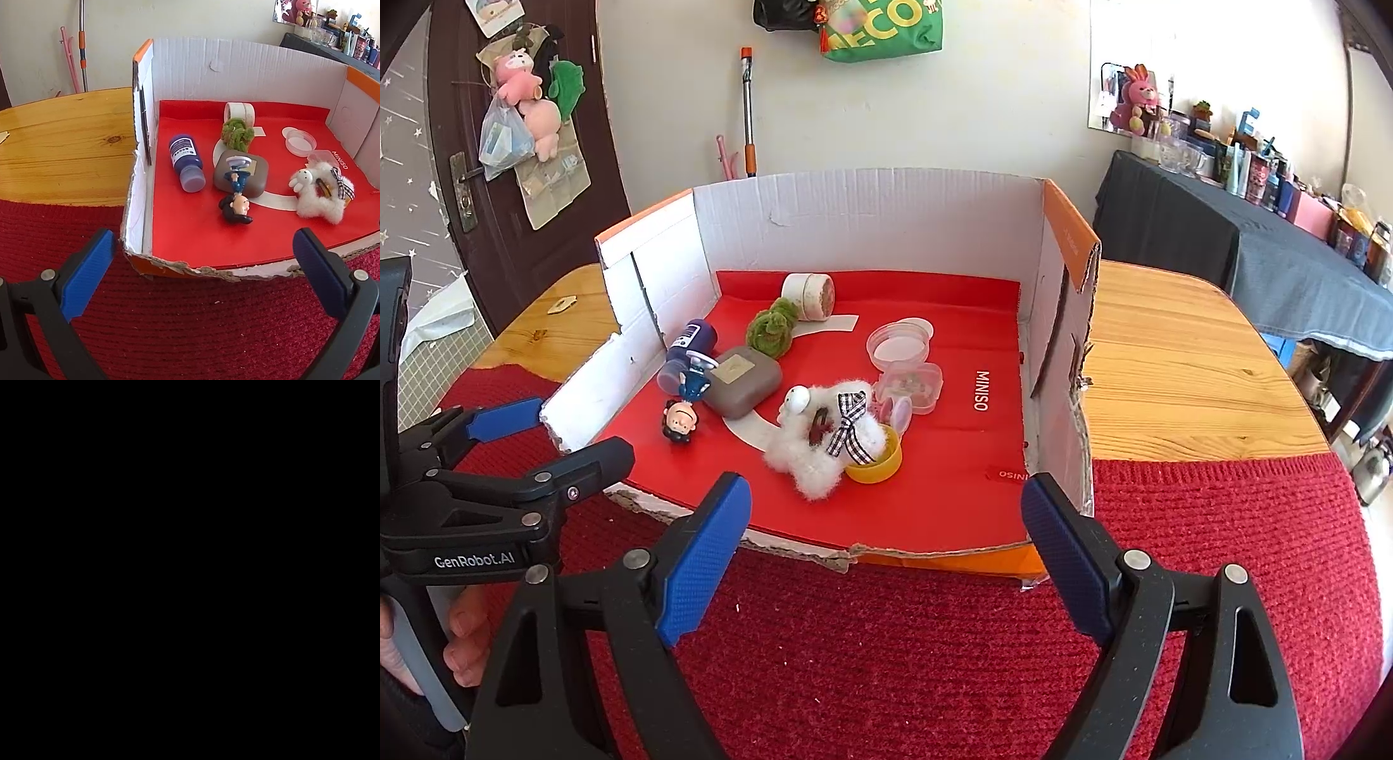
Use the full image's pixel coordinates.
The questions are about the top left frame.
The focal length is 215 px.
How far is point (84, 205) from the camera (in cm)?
17.8
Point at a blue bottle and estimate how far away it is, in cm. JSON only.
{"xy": [186, 163], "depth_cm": 18.6}
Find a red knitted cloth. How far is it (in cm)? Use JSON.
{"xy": [169, 327], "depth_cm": 11.0}
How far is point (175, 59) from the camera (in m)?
0.223
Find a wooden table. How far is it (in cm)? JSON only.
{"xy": [46, 142], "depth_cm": 24.0}
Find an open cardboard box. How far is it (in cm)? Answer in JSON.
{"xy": [239, 65], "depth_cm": 24.1}
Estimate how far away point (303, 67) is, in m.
0.245
